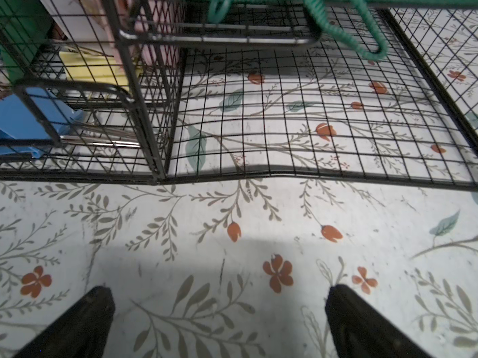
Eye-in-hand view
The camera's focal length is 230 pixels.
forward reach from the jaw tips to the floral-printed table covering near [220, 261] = 27 mm
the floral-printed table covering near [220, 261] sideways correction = 2 mm to the right
